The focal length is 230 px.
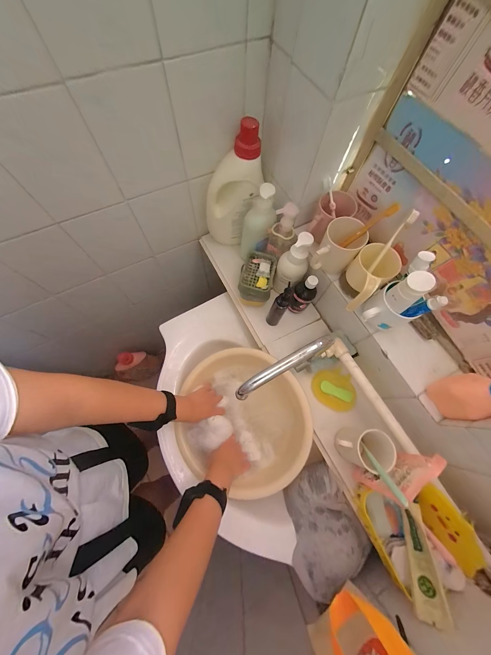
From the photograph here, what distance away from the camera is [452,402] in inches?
16.14

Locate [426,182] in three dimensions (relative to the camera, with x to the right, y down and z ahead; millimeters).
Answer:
(314, -251, 389)

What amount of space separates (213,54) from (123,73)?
145 millimetres

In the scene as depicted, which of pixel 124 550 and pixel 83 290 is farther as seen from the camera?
pixel 83 290

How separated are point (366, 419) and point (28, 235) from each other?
85.7cm

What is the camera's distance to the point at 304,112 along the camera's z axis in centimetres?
42.1

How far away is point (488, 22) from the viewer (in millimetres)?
269

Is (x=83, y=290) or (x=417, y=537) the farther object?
(x=83, y=290)

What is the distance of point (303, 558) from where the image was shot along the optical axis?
18.53 inches

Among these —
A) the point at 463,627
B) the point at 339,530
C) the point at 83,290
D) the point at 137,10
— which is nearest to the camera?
the point at 137,10

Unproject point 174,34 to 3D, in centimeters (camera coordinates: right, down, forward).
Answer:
(-9.3, -38.1, 29.2)

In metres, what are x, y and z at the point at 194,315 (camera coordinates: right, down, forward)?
(-0.149, -0.034, 0.651)

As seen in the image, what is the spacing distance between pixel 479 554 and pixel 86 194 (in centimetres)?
98.3

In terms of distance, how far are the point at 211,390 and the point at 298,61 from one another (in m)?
0.651

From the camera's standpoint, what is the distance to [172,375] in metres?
0.587

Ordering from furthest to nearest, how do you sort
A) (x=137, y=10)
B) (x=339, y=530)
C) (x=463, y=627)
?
1. (x=339, y=530)
2. (x=463, y=627)
3. (x=137, y=10)

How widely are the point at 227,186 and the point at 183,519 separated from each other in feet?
2.178

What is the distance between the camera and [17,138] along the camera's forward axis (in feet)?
1.187

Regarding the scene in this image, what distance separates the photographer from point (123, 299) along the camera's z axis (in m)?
0.800

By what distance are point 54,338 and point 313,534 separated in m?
0.963

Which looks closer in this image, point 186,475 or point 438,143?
point 438,143

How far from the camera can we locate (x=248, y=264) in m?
0.608

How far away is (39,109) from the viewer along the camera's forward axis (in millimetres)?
342
